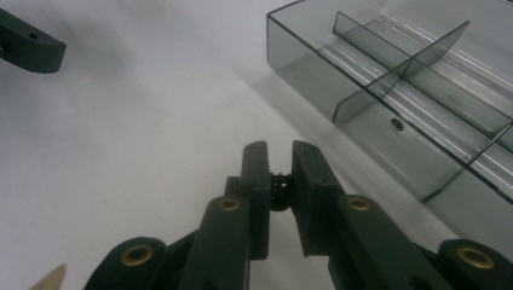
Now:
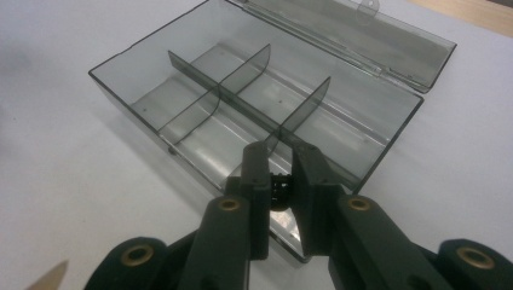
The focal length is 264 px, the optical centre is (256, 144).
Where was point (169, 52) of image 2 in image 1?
[339, 14]
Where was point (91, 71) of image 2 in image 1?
[270, 14]
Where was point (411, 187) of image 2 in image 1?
out of view
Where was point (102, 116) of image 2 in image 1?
[245, 76]
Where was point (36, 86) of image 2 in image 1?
[170, 34]
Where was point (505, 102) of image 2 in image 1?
out of view
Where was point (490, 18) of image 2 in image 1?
out of view
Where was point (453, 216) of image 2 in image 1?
out of view
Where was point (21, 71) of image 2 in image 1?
[154, 17]
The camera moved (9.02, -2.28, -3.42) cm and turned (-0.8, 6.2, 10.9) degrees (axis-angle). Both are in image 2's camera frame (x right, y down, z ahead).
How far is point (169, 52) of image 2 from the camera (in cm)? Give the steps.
In image 1: (339, 14)
Lens distortion: small
Corrected for the turn = (339, 14) rotated by (0.8, -6.2, -10.9) degrees = (283, 2)
Shift in x = 283 - 169 = 114 px
Pixels from centre = 283 - 256 = 27 px
Depth = (focal length * move right - pixels from centre * move ahead) / shift = (264 * 9.02 - 27 * (-3.42)) / 114 = (2381.28 - (-92.34)) / 114 = 2473.62 / 114 = 21.7 cm
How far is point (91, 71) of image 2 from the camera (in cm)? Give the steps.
In image 1: (270, 14)
Lens distortion: small
Corrected for the turn = (270, 14) rotated by (0.8, -6.2, -10.9) degrees = (216, 11)
Shift in x = 216 - 91 = 125 px
Pixels from centre = 216 - 256 = -40 px
Depth = (focal length * move right - pixels from centre * move ahead) / shift = (264 * 9.02 - (-40) * (-3.42)) / 125 = (2381.28 - 136.8) / 125 = 2244.48 / 125 = 18.0 cm
